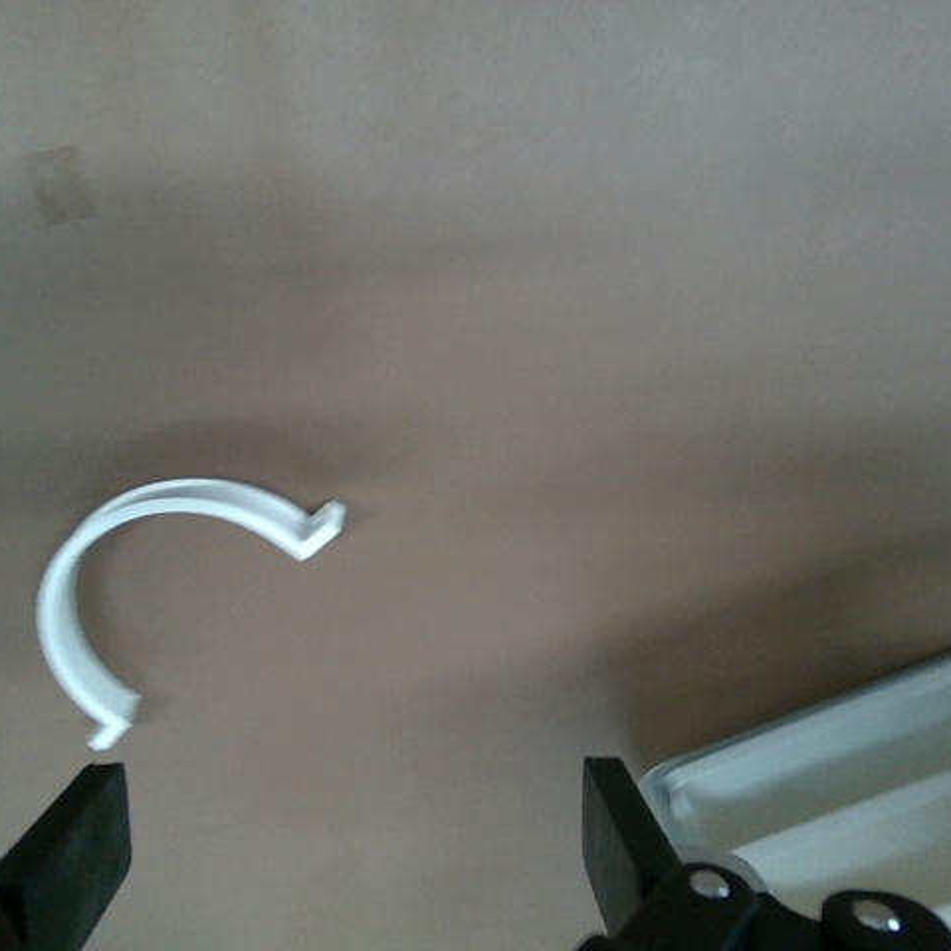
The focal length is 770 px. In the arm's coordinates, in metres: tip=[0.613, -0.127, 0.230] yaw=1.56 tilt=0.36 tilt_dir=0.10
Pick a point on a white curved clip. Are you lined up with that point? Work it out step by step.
White curved clip: at (298, 533)
Spot straight below the gripper: (365, 402)
Error right in the picture ≈ -0.036 m
Error up in the picture ≈ -0.062 m
Picture right, in the arm's axes = (cos(yaw), sin(yaw)) = (cos(1.56), sin(1.56)) = (0.011, 1.000)
Picture up, in the arm's axes = (-sin(yaw), cos(yaw)) = (-1.000, 0.011)
Move = error right × picture right + error up × picture up = -0.036 × (0.011, 1.000) + (-0.062) × (-1.000, 0.011) = (0.062, -0.037) m
New position = tip + move = (0.613, -0.127) + (0.062, -0.037) = (0.675, -0.164) m
Distance to move = √(0.062² + (-0.037)²) = 0.072 m
Lined up (within 0.02 m)? 0.072 ≥ 0.02, so no
